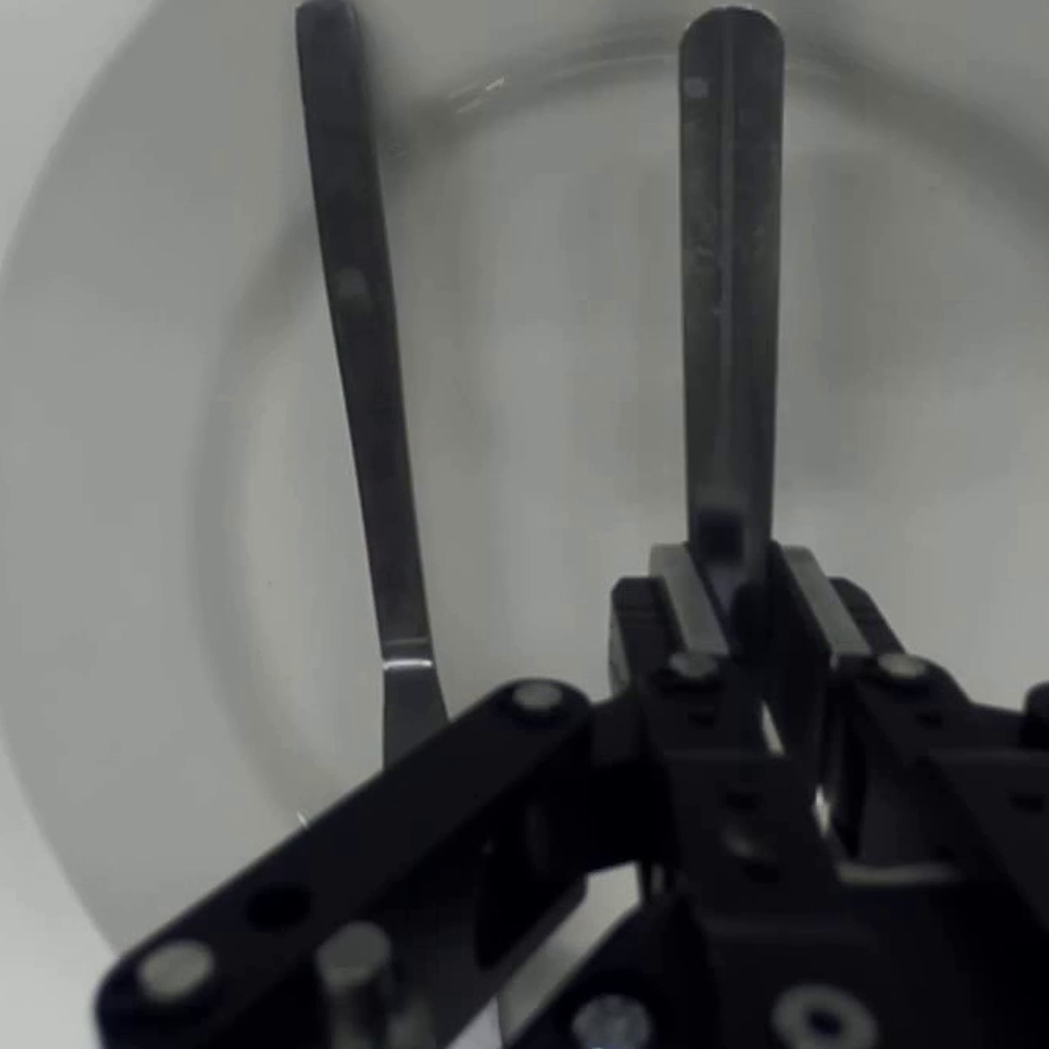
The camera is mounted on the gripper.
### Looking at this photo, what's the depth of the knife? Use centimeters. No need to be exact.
19 centimetres

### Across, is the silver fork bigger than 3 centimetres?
no

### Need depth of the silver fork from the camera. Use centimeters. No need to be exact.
16 centimetres

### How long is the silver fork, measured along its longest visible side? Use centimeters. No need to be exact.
9 centimetres

